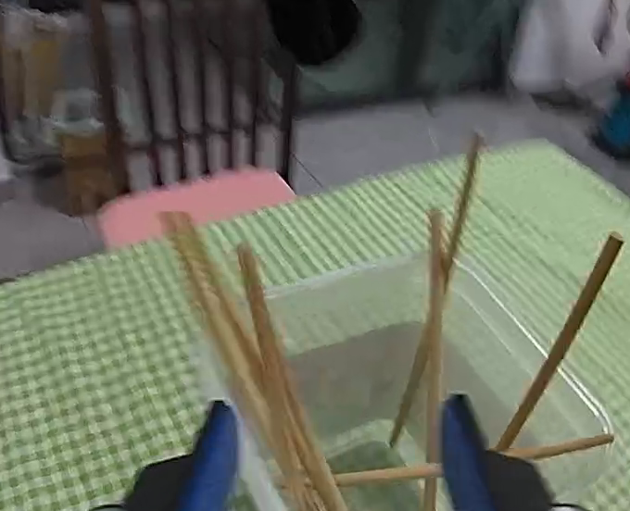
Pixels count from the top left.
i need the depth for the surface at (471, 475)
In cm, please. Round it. About 9 cm.
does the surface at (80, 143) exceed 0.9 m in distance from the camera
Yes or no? Yes.
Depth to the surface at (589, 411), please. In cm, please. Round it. About 22 cm.
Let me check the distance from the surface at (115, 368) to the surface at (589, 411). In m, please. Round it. About 0.35 m.
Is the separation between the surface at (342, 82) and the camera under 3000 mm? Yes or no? Yes.
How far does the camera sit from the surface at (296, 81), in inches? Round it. About 41 in.
